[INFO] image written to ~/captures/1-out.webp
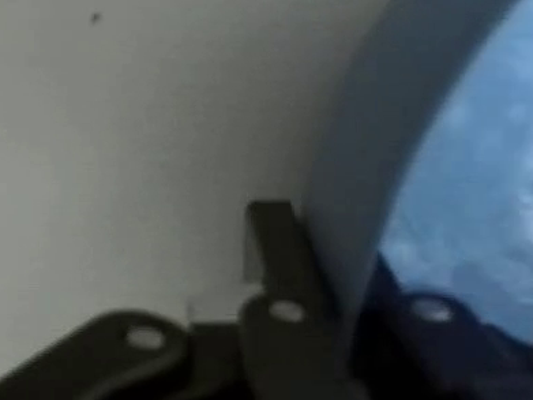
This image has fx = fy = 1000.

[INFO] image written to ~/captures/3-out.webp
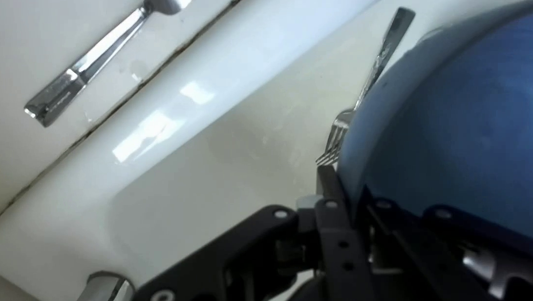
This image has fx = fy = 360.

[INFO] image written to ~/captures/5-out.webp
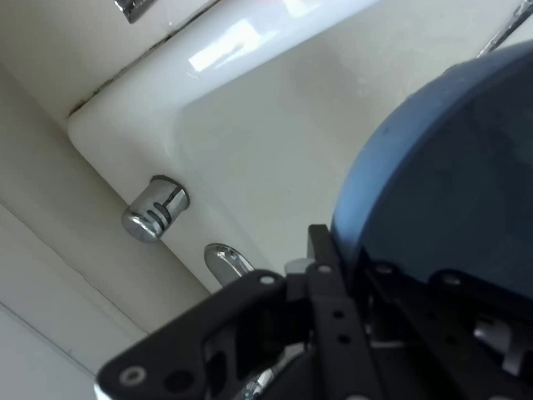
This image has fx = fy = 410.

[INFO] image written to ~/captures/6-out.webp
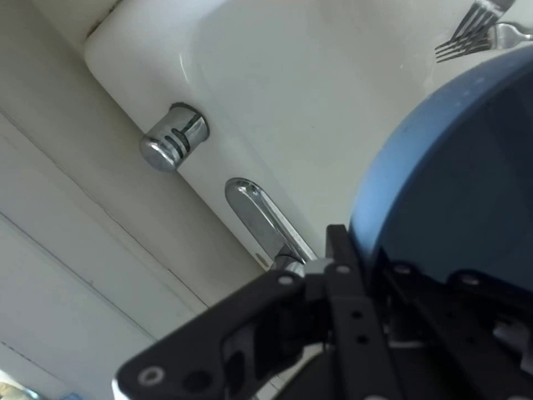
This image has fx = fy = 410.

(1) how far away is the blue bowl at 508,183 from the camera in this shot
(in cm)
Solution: 17.2 cm
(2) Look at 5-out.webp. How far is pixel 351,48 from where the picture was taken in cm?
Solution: 41.5 cm
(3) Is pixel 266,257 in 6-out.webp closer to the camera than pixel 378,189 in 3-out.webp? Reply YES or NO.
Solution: NO
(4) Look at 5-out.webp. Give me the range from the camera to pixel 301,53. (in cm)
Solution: 42.1 cm
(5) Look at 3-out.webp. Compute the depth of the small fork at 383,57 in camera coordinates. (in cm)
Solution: 38.0 cm
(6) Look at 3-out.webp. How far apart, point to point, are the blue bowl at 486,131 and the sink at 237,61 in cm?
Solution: 13.5 cm
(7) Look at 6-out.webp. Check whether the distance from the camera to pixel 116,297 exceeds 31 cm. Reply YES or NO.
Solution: YES
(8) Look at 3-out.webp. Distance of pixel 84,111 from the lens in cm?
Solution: 24.9 cm
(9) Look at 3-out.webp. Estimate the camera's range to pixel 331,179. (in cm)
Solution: 15.1 cm
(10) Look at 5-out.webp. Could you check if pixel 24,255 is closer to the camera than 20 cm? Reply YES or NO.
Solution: NO
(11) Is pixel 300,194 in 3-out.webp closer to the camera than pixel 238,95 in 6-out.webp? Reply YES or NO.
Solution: NO
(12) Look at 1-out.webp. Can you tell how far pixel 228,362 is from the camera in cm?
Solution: 12.7 cm
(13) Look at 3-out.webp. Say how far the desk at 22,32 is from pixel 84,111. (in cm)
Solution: 5.8 cm
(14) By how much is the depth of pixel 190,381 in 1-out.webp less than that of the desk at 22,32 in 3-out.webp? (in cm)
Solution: 10.0 cm
